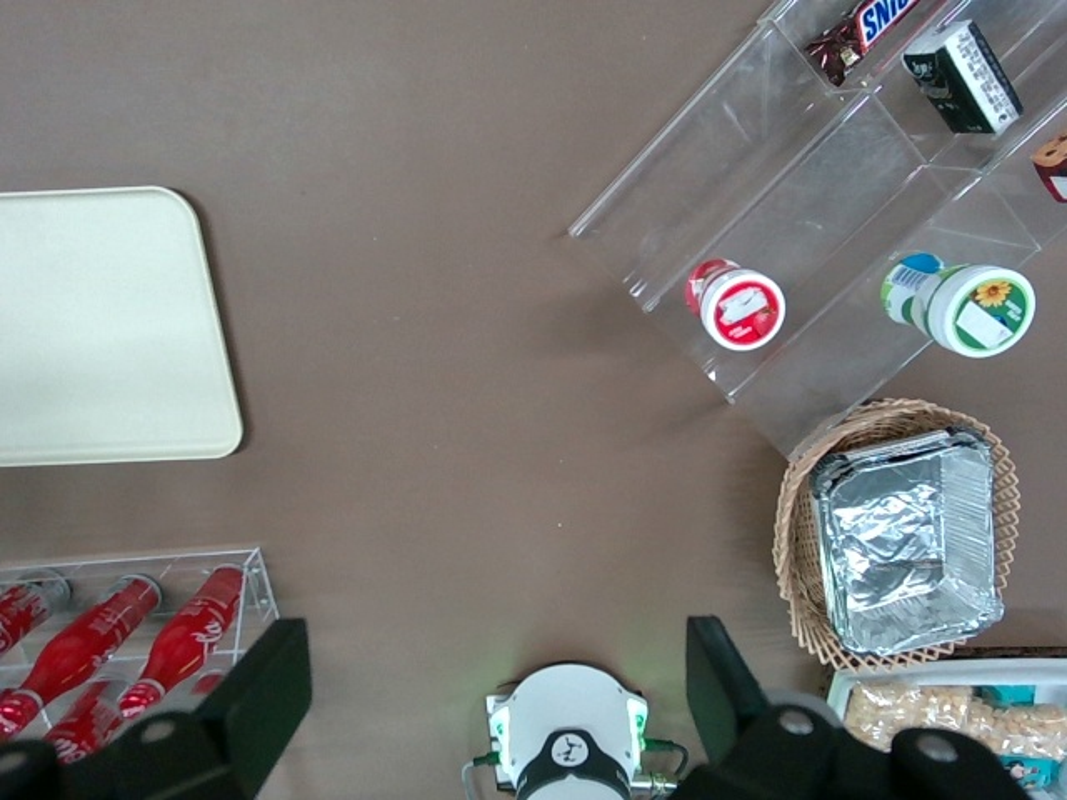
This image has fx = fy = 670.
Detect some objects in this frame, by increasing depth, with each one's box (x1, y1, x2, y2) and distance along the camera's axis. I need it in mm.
- white jar with red label: [685, 258, 785, 352]; 433 mm
- clear divided organizer: [569, 0, 1067, 458]; 571 mm
- foil wrapped package: [810, 427, 1004, 655]; 609 mm
- wicker basket: [774, 400, 1020, 670]; 658 mm

